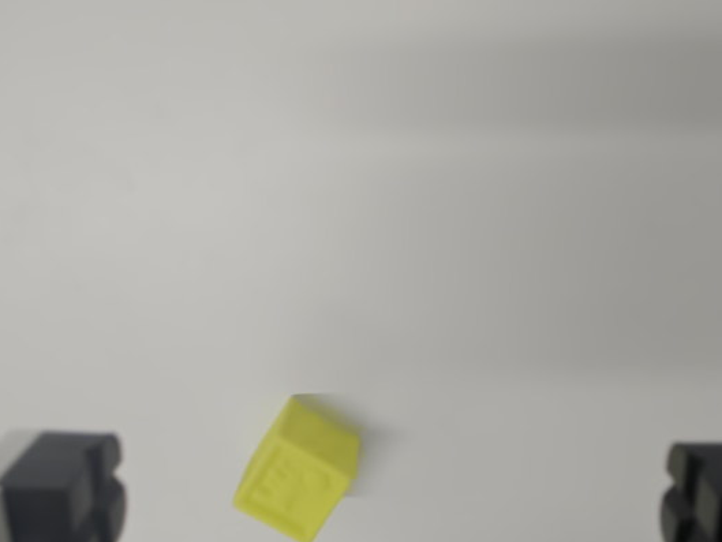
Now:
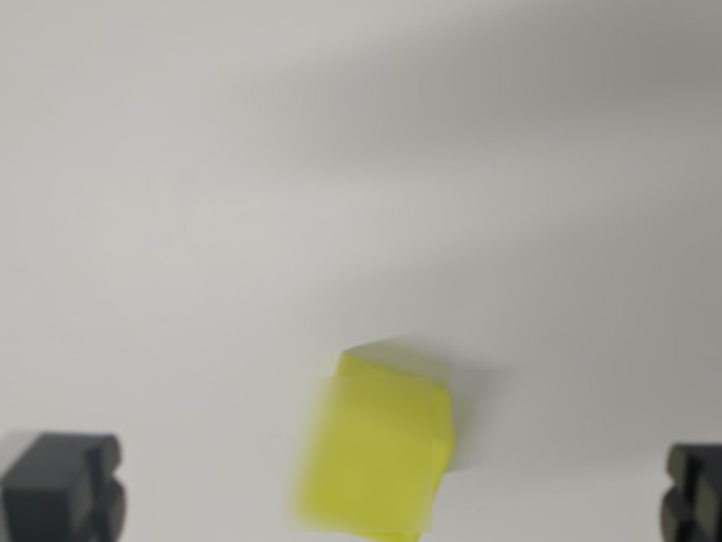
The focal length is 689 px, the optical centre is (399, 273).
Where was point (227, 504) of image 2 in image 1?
[182, 486]
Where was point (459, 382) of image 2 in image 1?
[368, 434]
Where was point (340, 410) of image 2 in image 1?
[282, 439]
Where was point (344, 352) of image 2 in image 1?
[292, 396]
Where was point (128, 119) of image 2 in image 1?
[181, 207]
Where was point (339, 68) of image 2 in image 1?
[333, 207]
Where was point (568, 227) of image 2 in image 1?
[464, 345]
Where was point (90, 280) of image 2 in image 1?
[125, 307]
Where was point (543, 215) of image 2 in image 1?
[450, 333]
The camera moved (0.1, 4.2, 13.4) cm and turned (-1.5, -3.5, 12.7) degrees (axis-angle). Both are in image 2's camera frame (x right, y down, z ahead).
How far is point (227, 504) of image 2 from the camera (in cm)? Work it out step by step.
Match in image 1: (182, 486)
Lens distortion: small
Corrected for the turn = (182, 486) rotated by (1.5, 3.5, -12.7) degrees = (277, 500)
Disparity in x = 277 - 227 = 50 px
Pixels from centre = 277 - 399 = -122 px
Depth = (focal length * move right - pixels from centre * move ahead) / disparity = (689 * 0.1 - (-122) * 13.4) / 50 = (68.9 - (-1634.8)) / 50 = 1703.7 / 50 = 34.1 cm
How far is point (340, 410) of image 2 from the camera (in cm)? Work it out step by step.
Match in image 1: (282, 439)
Lens distortion: small
Corrected for the turn = (282, 439) rotated by (1.5, 3.5, -12.7) degrees = (362, 436)
Disparity in y = 436 - 410 = 26 px
Pixels from centre = 436 - 273 = 163 px
Depth = (focal length * move down - pixels from centre * move ahead) / disparity = (689 * 4.2 - 163 * 13.4) / 26 = (2893.8 - 2184.2) / 26 = 709.6 / 26 = 27.3 cm
